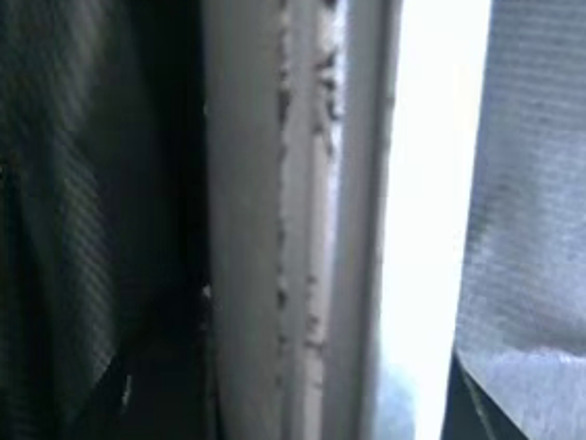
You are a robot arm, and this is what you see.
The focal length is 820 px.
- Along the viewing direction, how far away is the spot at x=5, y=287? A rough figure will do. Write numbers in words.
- eight centimetres
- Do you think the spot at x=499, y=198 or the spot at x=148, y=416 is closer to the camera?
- the spot at x=148, y=416
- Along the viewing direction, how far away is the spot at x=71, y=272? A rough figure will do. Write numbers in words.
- eight centimetres
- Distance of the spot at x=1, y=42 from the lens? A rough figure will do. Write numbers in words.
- seven centimetres
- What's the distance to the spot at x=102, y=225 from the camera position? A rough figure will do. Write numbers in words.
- eight centimetres
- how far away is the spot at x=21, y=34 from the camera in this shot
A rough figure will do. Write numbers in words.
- seven centimetres
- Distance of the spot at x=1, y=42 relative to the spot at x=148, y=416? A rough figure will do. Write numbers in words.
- four centimetres
